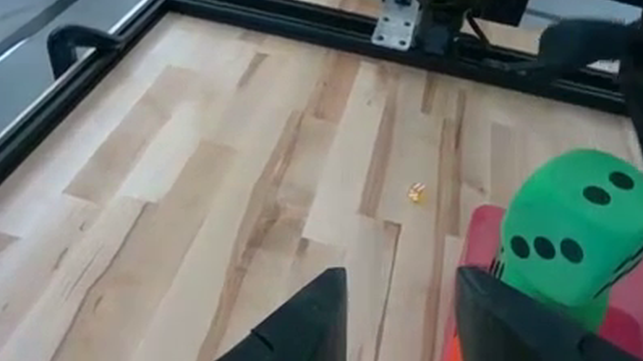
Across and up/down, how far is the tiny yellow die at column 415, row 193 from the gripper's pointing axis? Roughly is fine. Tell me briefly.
It's 5 centimetres right and 13 centimetres down.
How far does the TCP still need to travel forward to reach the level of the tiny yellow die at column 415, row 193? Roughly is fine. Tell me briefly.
Looks like 41 centimetres.
